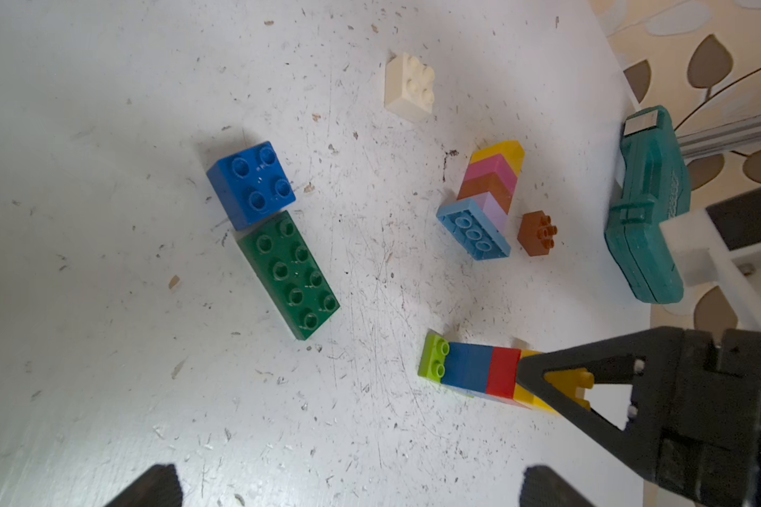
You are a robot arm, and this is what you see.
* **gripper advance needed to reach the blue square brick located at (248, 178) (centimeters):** 12
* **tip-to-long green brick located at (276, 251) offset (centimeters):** left: 4, up: 2, forward: 12
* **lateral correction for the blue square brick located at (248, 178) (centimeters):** left: 5
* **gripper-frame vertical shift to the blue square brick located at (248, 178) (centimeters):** up: 5
